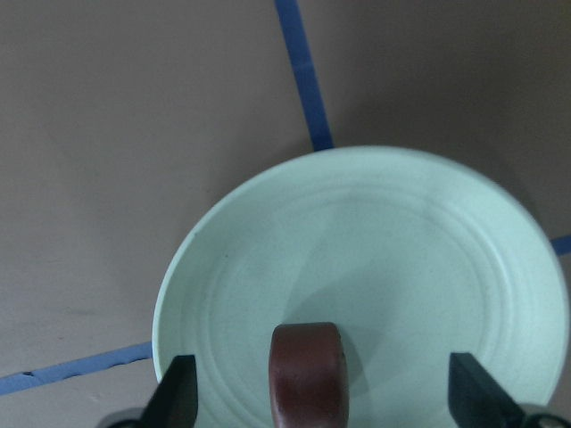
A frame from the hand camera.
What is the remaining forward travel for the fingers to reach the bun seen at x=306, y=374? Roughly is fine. 1 inch
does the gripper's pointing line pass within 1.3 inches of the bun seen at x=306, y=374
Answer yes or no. yes
